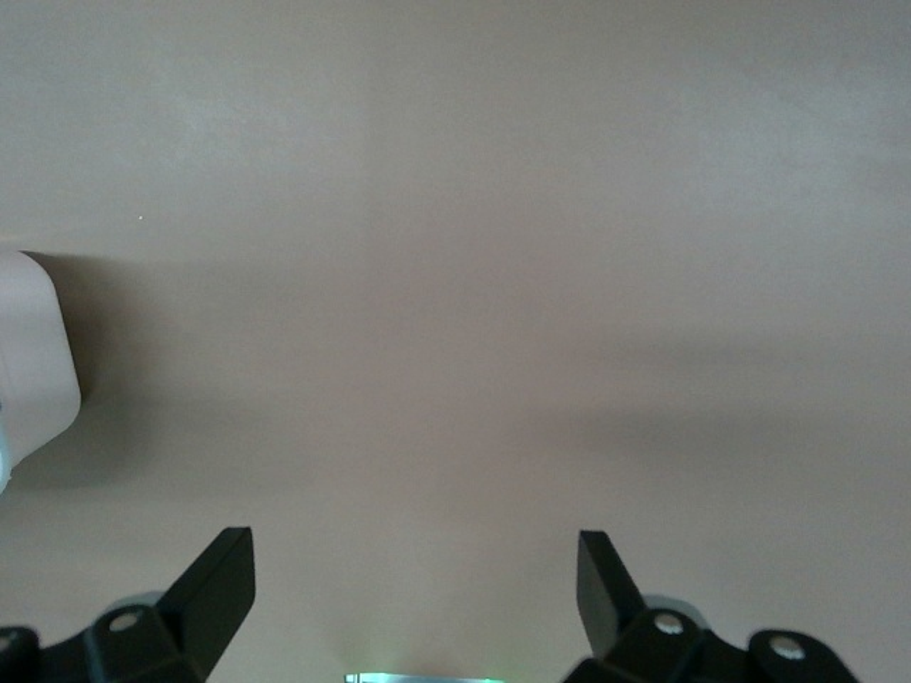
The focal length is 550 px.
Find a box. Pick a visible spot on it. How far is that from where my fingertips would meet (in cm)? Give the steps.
Where the fingertips would meet: at (422, 544), depth ~ 16.4 cm
Box: at (33, 356), depth ~ 49.7 cm
Ahead = object depth - fingertip depth = 49.7 - 16.4 = 33.3 cm
Right of the fingertips ~ -37.7 cm
Down from the fingertips ~ -4.8 cm
Distance = sqrt(ahead**2 + right**2 + down**2) = sqrt(33.3**2 + (-37.7)**2 + (-4.8)**2) = 50.5 cm
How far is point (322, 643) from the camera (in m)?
0.659
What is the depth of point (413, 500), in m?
0.609
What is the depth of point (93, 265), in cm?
55.0
